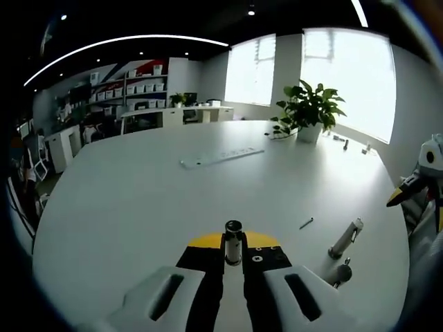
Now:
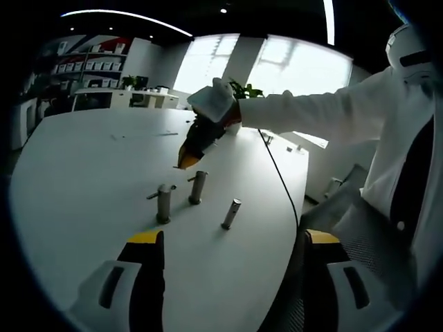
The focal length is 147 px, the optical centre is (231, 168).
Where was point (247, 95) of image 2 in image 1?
[322, 98]
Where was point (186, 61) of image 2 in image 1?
[230, 71]
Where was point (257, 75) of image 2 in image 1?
[308, 73]
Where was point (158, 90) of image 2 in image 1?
[210, 104]
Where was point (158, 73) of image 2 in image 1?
[205, 87]
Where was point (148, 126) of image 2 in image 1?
[223, 145]
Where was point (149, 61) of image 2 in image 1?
[192, 77]
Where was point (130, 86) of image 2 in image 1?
[180, 103]
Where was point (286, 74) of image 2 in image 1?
[335, 67]
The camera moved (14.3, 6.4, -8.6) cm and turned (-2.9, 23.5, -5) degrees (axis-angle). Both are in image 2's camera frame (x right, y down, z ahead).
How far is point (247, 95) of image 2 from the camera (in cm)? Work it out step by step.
Same point in image 1: (322, 98)
Lens distortion: too large to triangulate
Depth by eye ≈ 87.5 cm
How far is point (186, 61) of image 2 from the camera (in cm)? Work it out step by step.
Same point in image 1: (230, 71)
Lens distortion: too large to triangulate
Depth by eye ≈ 318.9 cm
